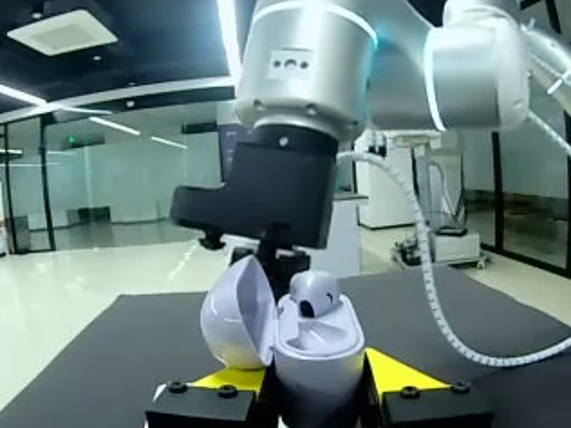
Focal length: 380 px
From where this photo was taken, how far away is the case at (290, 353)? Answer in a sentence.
Its depth is about 10.6 cm.
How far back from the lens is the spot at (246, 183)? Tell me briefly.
Around 24.7 cm.
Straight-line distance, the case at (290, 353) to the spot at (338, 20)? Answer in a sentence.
My estimate is 21.6 cm.
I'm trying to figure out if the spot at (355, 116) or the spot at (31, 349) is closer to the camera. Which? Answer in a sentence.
That's the spot at (355, 116).
